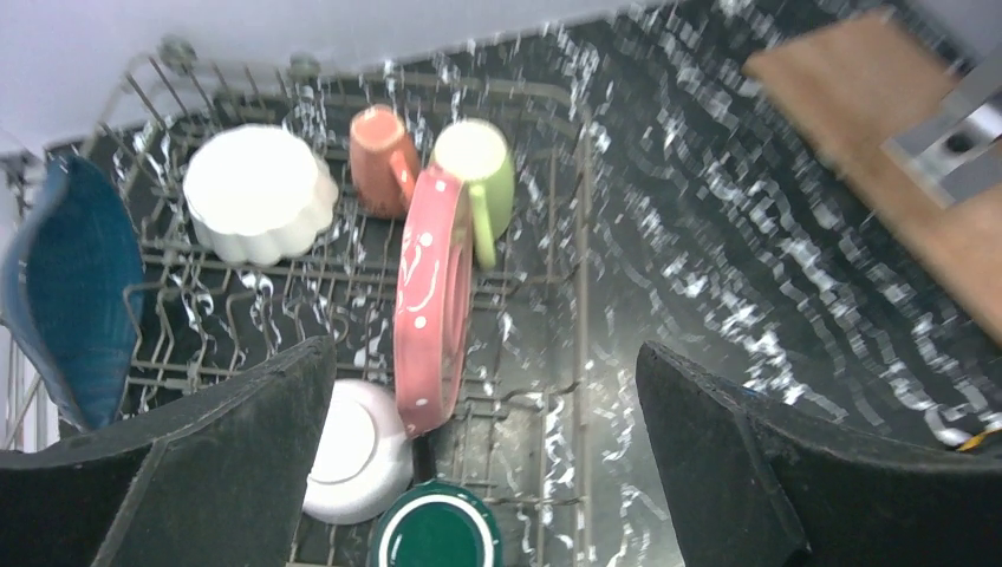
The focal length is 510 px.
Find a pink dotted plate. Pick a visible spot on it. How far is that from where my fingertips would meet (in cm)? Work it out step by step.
Where the fingertips would meet: at (483, 349), depth ≈ 14.9 cm
Pink dotted plate: at (436, 253), depth ≈ 28.7 cm
Forward = object depth − fingertip depth = 28.7 − 14.9 = 13.8 cm
Right of the fingertips ≈ -2.8 cm
Down from the fingertips ≈ -3.7 cm
Total distance = √(forward² + right² + down²) = √(13.8² + (-2.8)² + (-3.7)²) = 14.6 cm
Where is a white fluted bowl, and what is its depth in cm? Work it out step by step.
Location: (259, 188)
Edges: (191, 217), (328, 171)
Span in the image = √((328 − 191)² + (217 − 171)²) = 145 px
Physical span ≈ 12.9 cm
Distance = focal length × physical span / span in the image = 510 × 12.9 / 145 = 45.4 cm
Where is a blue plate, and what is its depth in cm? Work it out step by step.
Location: (71, 266)
Edges: (72, 155), (72, 422)
Span in the image = 422 − 155 = 267 px
Physical span ≈ 19.5 cm
Distance = focal length × physical span / span in the image = 510 × 19.5 / 267 = 37.2 cm
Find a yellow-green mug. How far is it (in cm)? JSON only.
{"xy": [470, 152], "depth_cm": 41.5}
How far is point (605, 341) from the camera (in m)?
0.475
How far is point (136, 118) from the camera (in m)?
0.544
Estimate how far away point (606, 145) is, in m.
0.572
